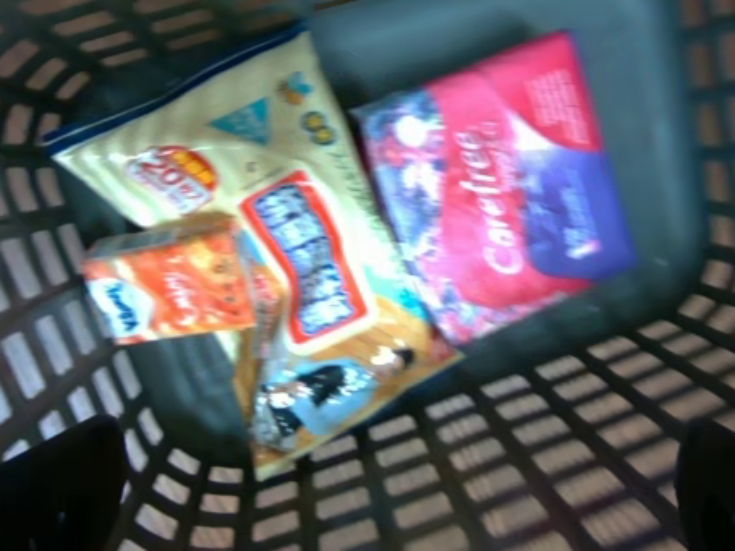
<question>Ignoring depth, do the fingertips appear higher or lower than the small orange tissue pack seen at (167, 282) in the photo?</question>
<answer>Lower.</answer>
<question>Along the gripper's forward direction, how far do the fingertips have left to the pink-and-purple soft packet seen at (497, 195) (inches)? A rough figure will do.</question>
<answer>7 inches.</answer>
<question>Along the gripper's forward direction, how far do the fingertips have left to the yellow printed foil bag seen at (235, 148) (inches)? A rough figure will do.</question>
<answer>7 inches.</answer>
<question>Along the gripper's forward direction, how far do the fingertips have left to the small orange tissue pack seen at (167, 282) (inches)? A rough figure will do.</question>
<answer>6 inches.</answer>
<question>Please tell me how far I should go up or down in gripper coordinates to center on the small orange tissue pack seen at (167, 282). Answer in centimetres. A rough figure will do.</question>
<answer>5 centimetres down.</answer>
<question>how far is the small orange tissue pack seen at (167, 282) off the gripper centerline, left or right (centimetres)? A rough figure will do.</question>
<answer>11 centimetres left.</answer>
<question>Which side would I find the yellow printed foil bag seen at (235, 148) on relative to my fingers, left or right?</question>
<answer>Left.</answer>
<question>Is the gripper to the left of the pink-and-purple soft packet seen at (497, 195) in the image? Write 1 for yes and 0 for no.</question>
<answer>1</answer>
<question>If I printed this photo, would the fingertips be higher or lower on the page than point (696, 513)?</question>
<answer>Higher.</answer>
